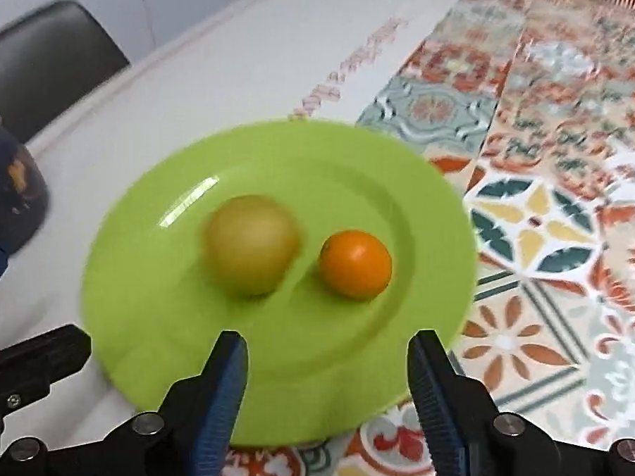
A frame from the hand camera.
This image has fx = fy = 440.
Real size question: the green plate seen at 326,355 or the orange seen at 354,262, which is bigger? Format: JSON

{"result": "green plate"}

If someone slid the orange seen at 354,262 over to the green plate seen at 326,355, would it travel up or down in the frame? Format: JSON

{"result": "down"}

